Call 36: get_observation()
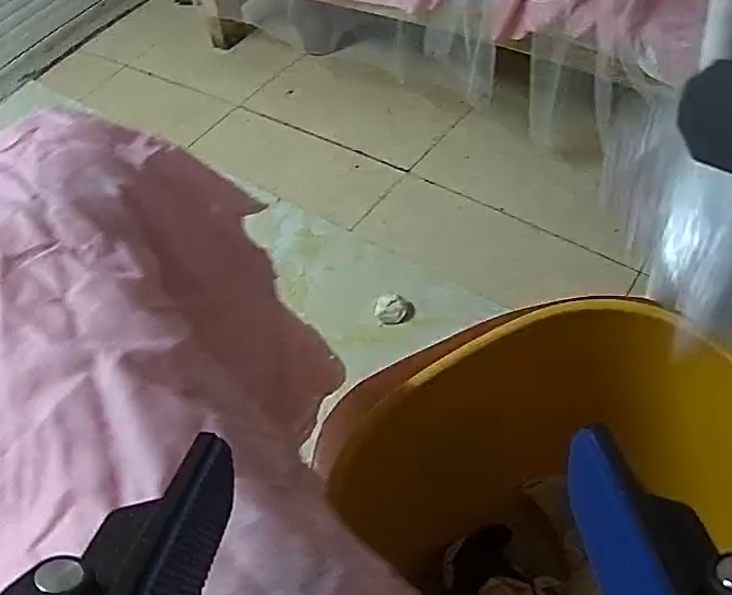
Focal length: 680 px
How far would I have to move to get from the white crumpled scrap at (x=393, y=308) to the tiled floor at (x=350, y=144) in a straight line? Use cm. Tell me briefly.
I'd say 45.9 cm.
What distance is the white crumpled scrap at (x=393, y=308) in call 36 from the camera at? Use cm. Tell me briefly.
I'd say 112.2 cm.
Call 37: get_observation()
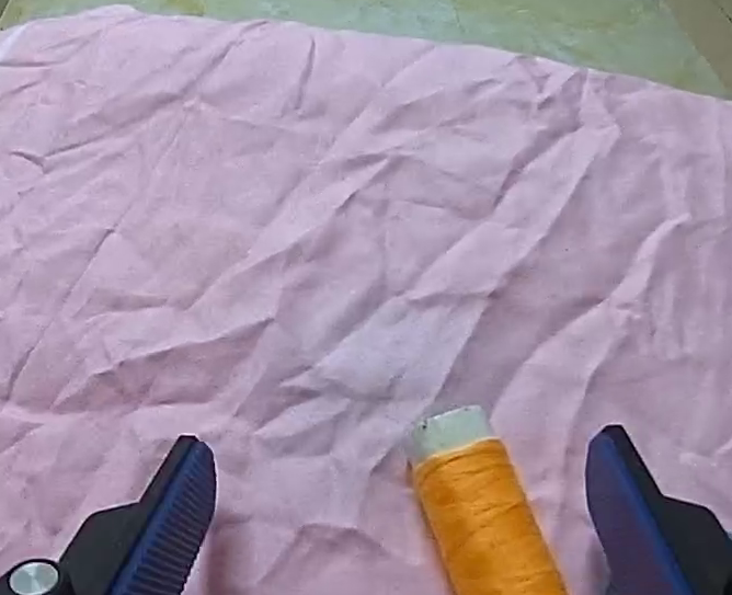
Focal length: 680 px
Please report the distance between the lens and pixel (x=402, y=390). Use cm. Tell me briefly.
It's roughly 14.5 cm from the lens.
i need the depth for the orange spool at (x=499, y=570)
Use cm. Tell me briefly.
Close to 11.2 cm.
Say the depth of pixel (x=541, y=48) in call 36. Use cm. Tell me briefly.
The depth is 110.8 cm.
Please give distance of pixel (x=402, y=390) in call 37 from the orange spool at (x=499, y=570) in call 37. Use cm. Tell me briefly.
Straight line: 4.6 cm.
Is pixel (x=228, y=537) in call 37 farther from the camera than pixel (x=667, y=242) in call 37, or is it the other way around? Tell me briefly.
Farther: pixel (x=667, y=242) in call 37
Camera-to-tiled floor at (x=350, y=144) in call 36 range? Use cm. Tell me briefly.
Depth: 141.4 cm.
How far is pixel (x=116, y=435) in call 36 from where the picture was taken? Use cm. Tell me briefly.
Close to 16.0 cm.
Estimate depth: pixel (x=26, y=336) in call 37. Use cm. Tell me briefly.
15.0 cm, roughly.
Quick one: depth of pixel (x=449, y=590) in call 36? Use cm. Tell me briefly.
Roughly 40.3 cm.
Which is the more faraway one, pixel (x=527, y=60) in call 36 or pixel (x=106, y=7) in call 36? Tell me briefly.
Pixel (x=106, y=7) in call 36 is further.
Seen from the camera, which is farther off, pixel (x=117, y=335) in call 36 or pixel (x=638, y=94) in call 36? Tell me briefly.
Pixel (x=638, y=94) in call 36 is farther.
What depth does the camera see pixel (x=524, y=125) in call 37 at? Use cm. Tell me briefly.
18.6 cm or so.
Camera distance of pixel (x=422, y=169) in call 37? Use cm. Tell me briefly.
I'd estimate 17.7 cm.
